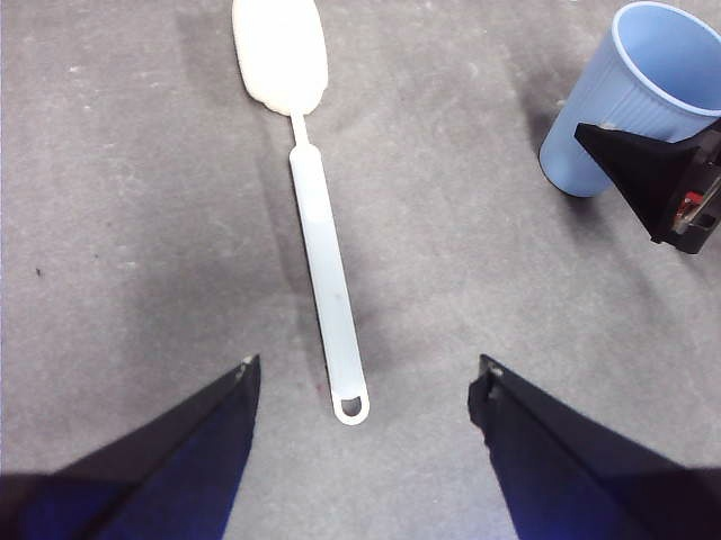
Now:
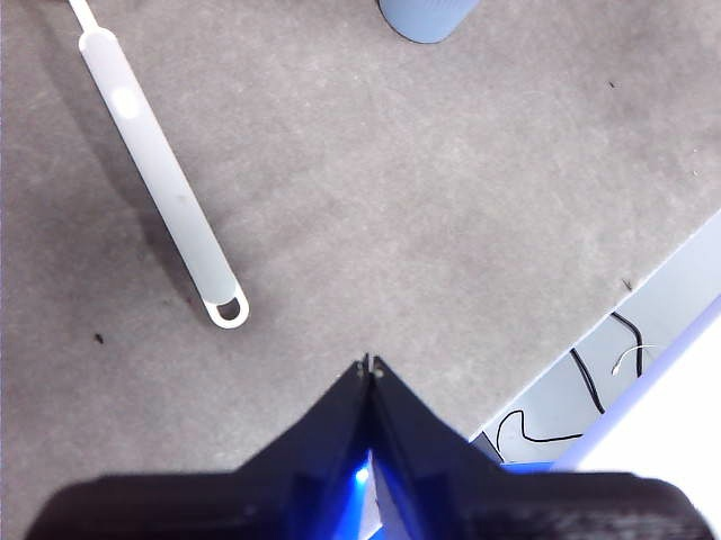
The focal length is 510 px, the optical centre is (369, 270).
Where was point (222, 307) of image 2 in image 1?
[346, 402]
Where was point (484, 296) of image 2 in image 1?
hidden
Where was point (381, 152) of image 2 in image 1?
[517, 291]
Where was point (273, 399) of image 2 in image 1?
[369, 506]
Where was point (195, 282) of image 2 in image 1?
[329, 372]
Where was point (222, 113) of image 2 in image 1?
[385, 228]
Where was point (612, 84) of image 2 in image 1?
out of view
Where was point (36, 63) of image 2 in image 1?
[250, 160]
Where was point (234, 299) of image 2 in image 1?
[358, 398]
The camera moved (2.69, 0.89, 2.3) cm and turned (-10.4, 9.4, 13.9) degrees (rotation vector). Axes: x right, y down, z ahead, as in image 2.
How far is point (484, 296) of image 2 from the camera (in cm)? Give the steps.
Match in image 1: hidden, so can't triangulate
Estimated depth ~ 30.9 cm
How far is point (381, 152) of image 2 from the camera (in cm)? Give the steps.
Match in image 1: (517, 291)
Lens distortion: small
With the camera's turn undone = (517, 291) rotated by (10.4, -9.4, -13.9) degrees = (421, 174)
Parallax in x = 421 - 381 = 40 px
Pixels from centre = 421 - 369 = 52 px
Depth = (focal length * move right - pixels from centre * move ahead) / parallax = (510 * 2.69 - 52 * 2.3) / 40 = (1371.9 - 119.6) / 40 = 1252.3 / 40 = 31.3 cm
